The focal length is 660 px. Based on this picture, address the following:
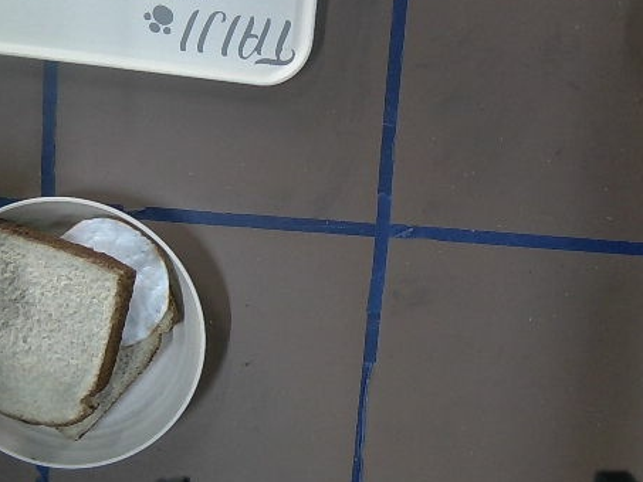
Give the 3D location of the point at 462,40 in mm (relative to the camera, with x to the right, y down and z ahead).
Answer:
(100, -143, 465)

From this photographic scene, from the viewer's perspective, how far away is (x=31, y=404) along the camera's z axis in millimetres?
477

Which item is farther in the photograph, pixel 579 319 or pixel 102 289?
pixel 579 319

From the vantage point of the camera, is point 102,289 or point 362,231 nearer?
point 102,289

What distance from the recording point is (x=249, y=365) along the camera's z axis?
1.639ft

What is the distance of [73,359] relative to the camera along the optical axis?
0.470m

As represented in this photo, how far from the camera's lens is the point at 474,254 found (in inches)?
19.10

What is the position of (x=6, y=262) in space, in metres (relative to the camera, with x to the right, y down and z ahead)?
(-0.215, 0.015, 0.455)

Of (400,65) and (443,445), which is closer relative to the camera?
(400,65)

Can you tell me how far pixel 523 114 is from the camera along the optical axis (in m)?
0.471

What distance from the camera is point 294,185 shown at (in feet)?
1.577

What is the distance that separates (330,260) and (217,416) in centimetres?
14.9

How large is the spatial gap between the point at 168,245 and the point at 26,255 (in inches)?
3.73

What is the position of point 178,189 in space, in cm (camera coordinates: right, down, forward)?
(-10.4, -3.8, 48.3)

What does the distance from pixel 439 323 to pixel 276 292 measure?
125 mm

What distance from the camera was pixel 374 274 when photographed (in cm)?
48.9

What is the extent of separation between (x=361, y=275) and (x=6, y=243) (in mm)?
247

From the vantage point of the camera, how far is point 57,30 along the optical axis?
0.468m

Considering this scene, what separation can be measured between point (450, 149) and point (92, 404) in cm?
31.8

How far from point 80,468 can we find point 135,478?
4.3 centimetres

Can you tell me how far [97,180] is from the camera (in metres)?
0.483
